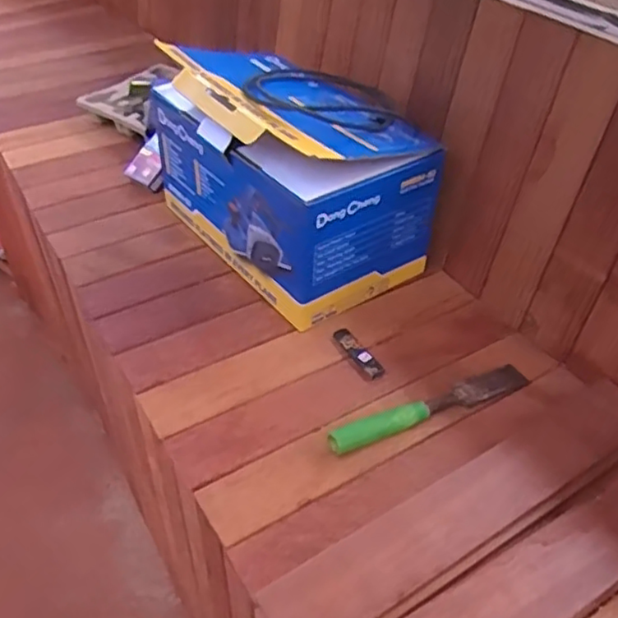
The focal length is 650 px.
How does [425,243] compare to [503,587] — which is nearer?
[503,587]

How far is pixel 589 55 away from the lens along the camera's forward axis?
61.7 cm

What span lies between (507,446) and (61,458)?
1278mm

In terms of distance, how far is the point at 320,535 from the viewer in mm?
561

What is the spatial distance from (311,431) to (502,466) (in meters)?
0.18

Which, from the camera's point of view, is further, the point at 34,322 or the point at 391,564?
the point at 34,322

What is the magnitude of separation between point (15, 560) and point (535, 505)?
48.92 inches

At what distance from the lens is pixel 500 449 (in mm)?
610

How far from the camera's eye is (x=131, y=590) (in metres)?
1.36

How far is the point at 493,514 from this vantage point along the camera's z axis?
1.821 feet

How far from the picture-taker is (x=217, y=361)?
2.353 feet

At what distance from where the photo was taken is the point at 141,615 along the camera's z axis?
1.32m

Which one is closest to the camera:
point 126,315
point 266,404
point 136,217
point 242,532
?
point 242,532

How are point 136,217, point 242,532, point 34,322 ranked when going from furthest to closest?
point 34,322 > point 136,217 > point 242,532

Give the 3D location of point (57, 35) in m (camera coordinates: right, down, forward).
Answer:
(-0.585, -0.636, 1.503)

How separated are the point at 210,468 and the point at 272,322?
0.21 meters

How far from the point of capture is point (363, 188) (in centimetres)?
68.0

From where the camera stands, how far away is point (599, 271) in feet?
2.16

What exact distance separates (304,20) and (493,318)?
1.796 feet

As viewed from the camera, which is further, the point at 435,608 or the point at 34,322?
the point at 34,322

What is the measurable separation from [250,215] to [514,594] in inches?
18.47

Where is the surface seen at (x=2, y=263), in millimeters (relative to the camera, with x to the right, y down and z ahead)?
(-933, -139, 1968)

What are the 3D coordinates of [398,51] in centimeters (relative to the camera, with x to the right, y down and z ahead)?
(11.6, -33.2, 83.3)
